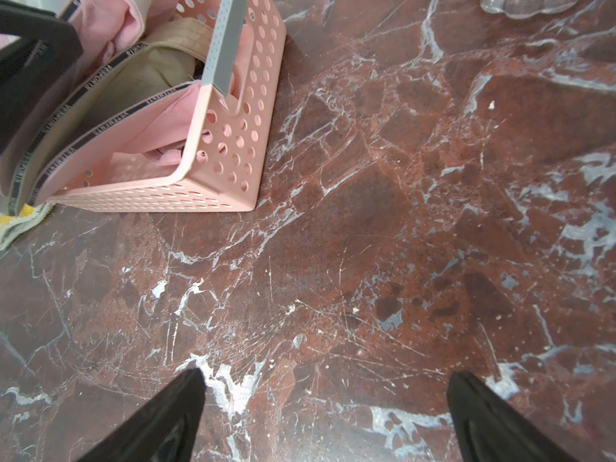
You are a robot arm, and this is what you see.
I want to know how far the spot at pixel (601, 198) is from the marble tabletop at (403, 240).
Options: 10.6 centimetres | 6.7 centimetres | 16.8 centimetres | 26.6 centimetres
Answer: 10.6 centimetres
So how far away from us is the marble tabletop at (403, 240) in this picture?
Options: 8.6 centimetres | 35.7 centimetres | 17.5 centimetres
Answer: 17.5 centimetres
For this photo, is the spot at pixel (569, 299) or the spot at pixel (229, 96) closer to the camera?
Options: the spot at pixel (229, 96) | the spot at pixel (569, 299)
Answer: the spot at pixel (569, 299)
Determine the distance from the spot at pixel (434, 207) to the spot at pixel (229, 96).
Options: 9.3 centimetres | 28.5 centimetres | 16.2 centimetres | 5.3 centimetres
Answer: 16.2 centimetres
